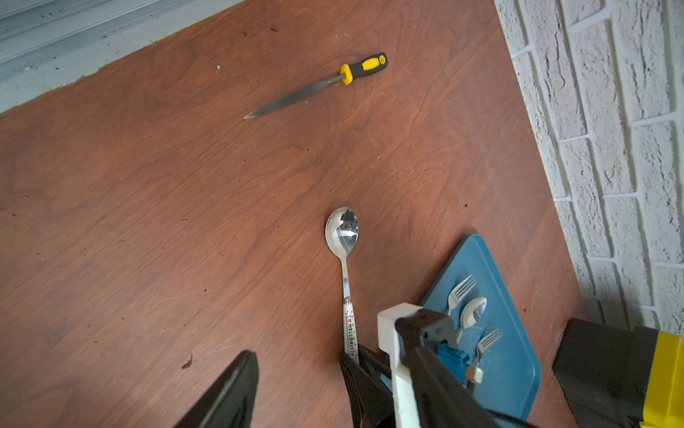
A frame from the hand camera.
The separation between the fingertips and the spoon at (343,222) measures 16 centimeters.
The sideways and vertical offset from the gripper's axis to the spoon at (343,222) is 1 centimeter to the right and 3 centimeters down.
